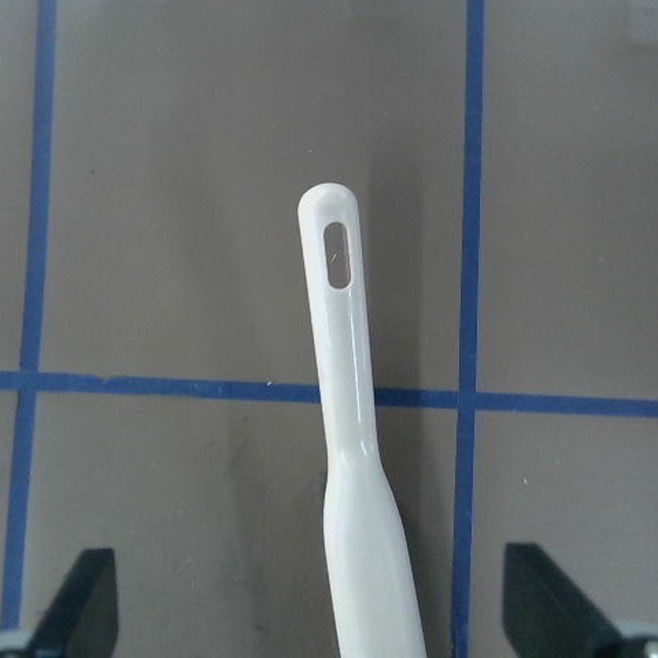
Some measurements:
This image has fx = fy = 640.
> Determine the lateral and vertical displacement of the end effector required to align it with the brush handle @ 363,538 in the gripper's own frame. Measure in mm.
right by 32, down by 44
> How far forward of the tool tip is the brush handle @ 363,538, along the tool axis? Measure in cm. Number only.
11.2
